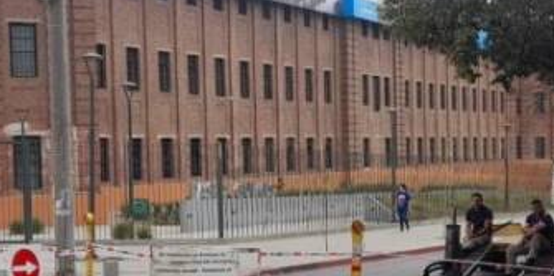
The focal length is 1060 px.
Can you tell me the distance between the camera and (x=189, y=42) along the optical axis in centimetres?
4784

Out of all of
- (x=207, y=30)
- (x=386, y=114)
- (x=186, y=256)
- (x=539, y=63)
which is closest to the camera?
(x=186, y=256)

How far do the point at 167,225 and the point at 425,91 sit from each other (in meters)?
43.1

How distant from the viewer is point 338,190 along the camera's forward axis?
115 feet

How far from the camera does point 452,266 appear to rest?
54.7 feet

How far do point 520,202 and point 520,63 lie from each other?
3389 cm

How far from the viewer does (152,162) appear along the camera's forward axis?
145ft

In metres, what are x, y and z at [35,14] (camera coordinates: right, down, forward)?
(-8.15, -4.20, 35.33)

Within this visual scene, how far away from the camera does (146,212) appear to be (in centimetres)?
3373

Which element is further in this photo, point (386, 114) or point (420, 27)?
point (386, 114)

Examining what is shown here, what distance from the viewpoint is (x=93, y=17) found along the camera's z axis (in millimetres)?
37246

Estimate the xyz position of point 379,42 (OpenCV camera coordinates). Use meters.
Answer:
(6.30, -5.94, 66.62)

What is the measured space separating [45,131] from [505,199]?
19.4 meters

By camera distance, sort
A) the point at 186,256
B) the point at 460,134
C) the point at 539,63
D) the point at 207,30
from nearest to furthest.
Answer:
1. the point at 186,256
2. the point at 539,63
3. the point at 207,30
4. the point at 460,134

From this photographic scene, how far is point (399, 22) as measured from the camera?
15.9 meters

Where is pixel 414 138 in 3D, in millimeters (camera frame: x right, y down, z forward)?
(8857, 1, 70122)

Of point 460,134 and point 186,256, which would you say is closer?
point 186,256

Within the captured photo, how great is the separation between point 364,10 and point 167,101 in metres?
19.9

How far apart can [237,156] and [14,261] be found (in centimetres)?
3856

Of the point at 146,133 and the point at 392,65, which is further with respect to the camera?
the point at 392,65

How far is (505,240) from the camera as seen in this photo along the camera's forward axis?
60.4 feet

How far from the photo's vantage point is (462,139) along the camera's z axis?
7928 centimetres

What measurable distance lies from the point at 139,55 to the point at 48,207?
12.7m
